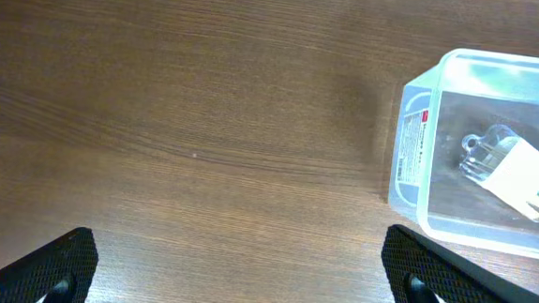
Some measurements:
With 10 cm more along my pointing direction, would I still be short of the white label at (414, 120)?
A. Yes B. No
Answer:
A
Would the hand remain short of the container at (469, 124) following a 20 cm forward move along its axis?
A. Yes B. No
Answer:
A
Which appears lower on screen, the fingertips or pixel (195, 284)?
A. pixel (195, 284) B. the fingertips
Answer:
A
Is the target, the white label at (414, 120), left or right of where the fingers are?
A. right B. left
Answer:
A
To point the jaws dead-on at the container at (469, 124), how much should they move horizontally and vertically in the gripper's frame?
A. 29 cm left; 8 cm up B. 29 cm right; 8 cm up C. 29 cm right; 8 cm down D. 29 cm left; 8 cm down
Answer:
C
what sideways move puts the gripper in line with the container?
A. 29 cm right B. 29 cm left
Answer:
A
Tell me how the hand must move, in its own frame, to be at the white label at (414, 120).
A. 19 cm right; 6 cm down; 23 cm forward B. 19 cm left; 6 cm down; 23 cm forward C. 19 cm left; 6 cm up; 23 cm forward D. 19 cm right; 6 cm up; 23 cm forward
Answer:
A
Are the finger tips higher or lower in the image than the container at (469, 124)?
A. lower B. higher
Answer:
A
